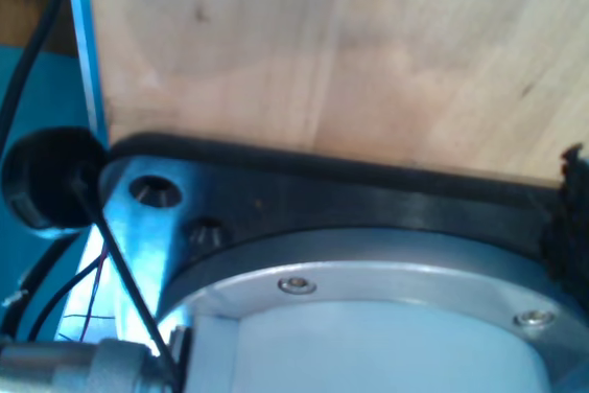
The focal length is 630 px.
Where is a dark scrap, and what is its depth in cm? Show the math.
Pixel: (574, 205)
Endpoints: (564, 152), (564, 286)
Apparent span = 286 - 152 = 134 px
Actual span ≈ 2.7 cm
Distance = focal length · actual span / apparent span = 630 · 2.7 / 134 = 12.7 cm
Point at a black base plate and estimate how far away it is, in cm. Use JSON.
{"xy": [339, 189], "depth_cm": 13.2}
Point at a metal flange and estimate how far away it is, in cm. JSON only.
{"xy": [359, 281], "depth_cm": 13.9}
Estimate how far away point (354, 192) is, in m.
0.132
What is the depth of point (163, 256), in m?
0.158
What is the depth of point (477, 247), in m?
0.134
